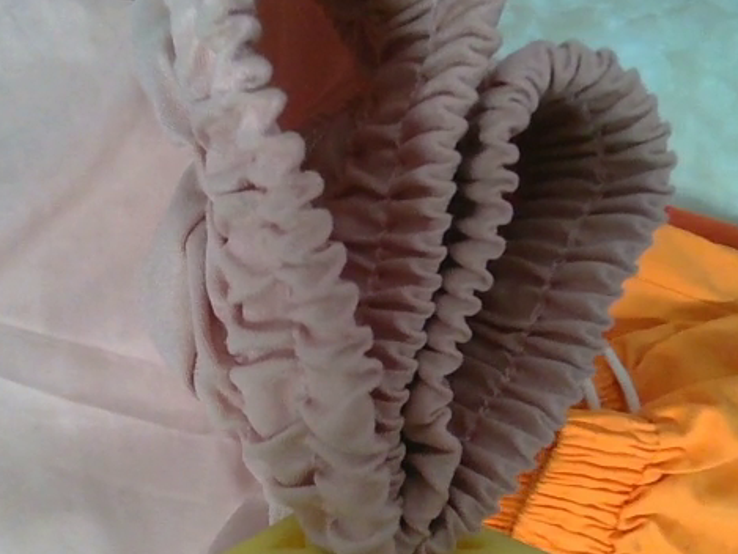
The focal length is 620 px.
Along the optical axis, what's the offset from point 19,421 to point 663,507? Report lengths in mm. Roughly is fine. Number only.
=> -52
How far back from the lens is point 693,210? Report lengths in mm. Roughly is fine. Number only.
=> 358
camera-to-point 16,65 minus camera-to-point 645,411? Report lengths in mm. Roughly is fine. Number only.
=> 59
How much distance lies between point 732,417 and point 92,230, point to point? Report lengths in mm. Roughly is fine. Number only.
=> 303
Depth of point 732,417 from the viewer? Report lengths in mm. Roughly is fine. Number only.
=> 244
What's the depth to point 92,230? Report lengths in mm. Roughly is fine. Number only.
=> 312
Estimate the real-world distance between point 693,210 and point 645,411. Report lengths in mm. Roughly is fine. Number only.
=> 157
